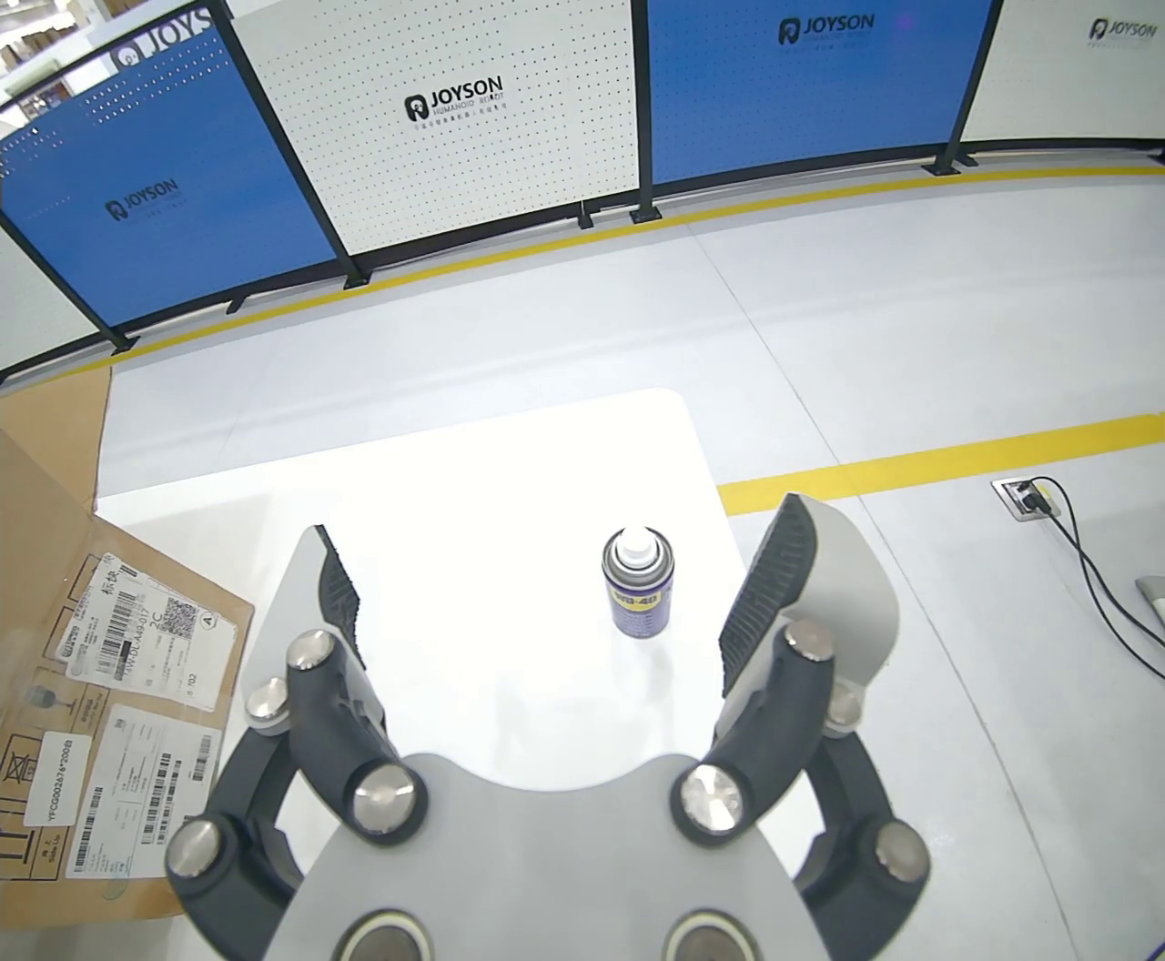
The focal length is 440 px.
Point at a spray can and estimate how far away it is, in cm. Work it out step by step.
Position in the image: (637, 583)
Edges: (605, 582), (673, 582)
Span in the image = 673 - 605 = 68 px
Actual span: about 4.1 cm
Distance from the camera = focal length * actual span / span in the image = 440 * 4.1 / 68 = 26.5 cm
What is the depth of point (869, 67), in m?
1.618
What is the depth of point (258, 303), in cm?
222.8
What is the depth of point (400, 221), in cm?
197.8
